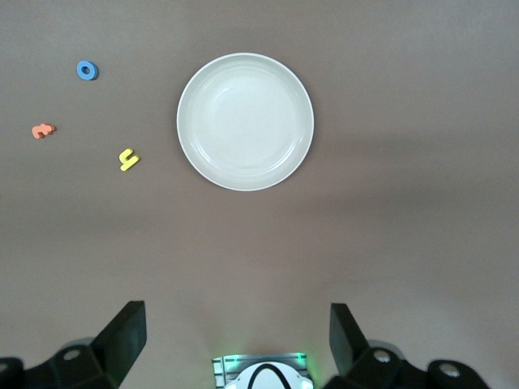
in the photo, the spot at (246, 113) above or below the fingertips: above
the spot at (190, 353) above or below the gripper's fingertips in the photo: below
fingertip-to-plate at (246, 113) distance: 13.9 inches
